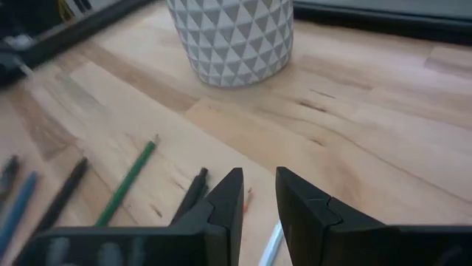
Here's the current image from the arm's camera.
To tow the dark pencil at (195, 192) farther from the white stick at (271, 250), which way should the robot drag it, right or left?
left
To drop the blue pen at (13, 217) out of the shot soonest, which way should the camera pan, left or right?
right
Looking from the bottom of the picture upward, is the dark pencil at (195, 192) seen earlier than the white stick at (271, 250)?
no
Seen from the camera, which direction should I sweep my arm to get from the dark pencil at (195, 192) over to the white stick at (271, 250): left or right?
right
